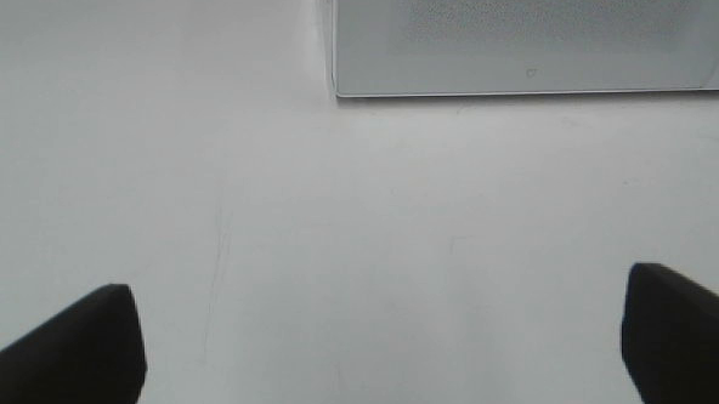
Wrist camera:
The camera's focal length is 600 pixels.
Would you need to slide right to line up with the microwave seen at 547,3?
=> Yes.
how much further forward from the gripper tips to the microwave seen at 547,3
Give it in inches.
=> 15.8 inches.
